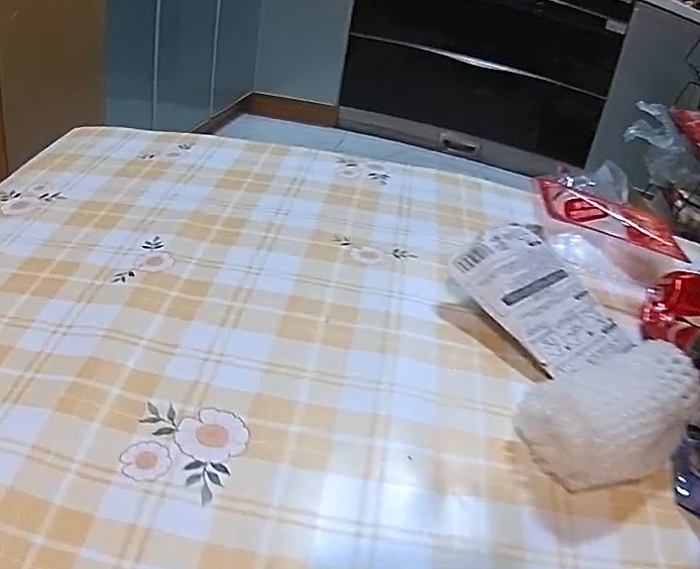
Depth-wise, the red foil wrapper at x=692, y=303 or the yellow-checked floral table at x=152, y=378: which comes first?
the yellow-checked floral table

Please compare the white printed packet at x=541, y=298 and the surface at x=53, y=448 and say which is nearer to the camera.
the surface at x=53, y=448

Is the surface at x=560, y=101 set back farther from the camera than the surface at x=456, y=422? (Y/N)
Y

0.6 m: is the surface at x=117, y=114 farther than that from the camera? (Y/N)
Y

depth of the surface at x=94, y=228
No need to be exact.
approximately 0.49 m

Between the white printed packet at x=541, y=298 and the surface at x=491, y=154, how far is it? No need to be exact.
approximately 1.84 m

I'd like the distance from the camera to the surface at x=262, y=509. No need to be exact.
approximately 0.28 m

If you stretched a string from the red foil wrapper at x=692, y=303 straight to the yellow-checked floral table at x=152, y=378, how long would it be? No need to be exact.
approximately 0.42 m

